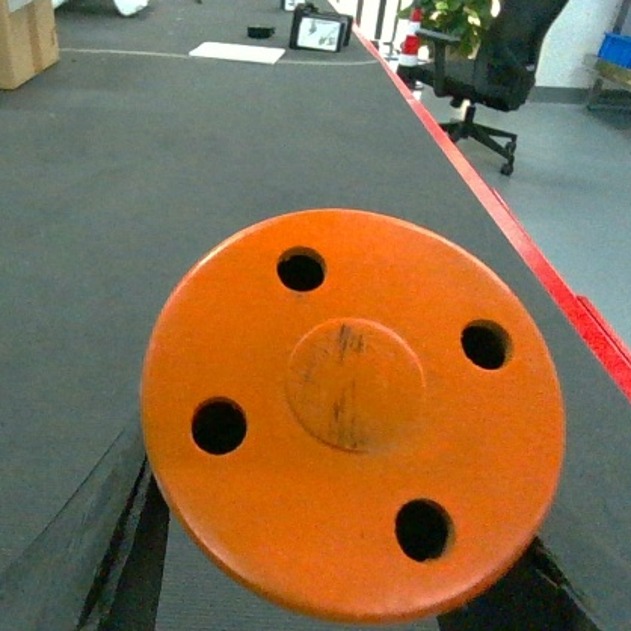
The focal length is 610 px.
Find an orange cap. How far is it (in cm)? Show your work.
Pixel: (352, 427)
Edges: (142, 415), (563, 415)
Span in pixels = 563 - 142 = 421 px
True span ≈ 4.7 cm
Depth = focal length × true span / span in pixels = 610 × 4.7 / 421 = 6.8 cm
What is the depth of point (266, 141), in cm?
97.6
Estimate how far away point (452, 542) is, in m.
0.064
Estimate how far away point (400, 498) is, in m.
0.065
